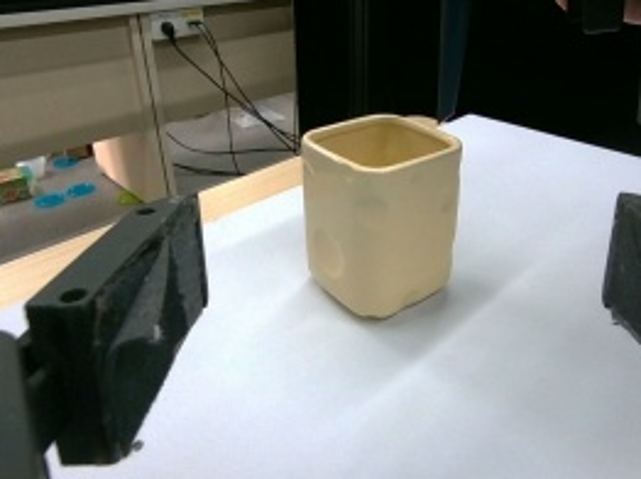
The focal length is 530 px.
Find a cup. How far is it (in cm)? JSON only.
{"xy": [395, 262], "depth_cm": 32.3}
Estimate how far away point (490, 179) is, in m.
0.548
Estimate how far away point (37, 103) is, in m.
1.403
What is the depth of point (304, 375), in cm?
30.7
